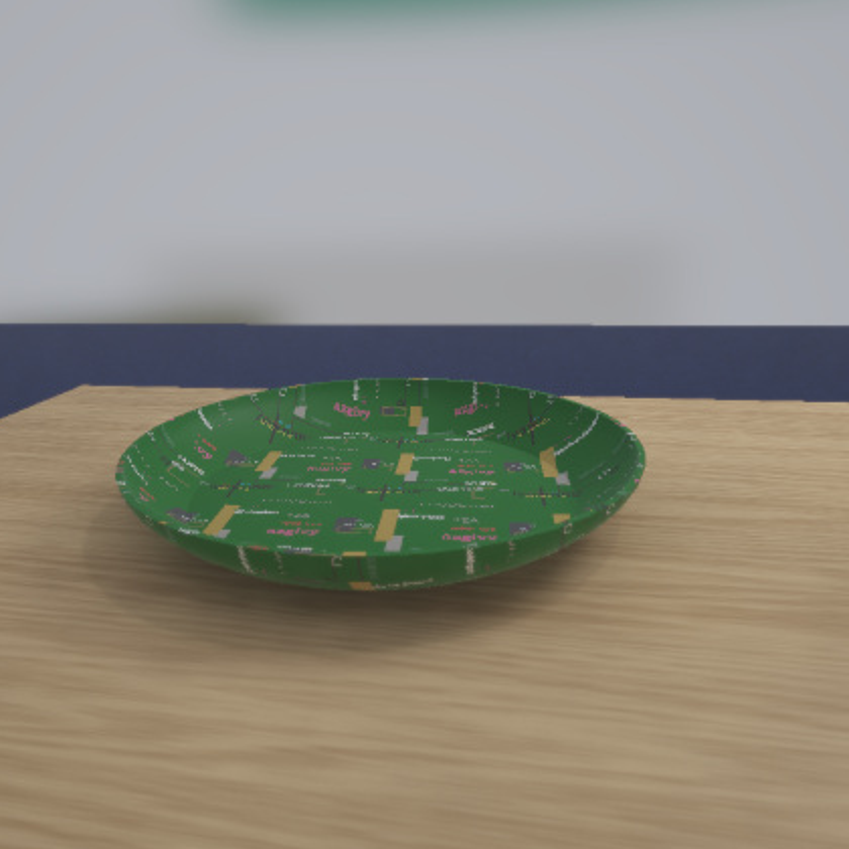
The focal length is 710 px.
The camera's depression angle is 17°.
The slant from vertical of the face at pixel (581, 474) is 55°.
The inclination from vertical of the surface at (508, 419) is 48°.
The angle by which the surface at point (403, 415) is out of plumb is 52°.
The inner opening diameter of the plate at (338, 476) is 21 cm.
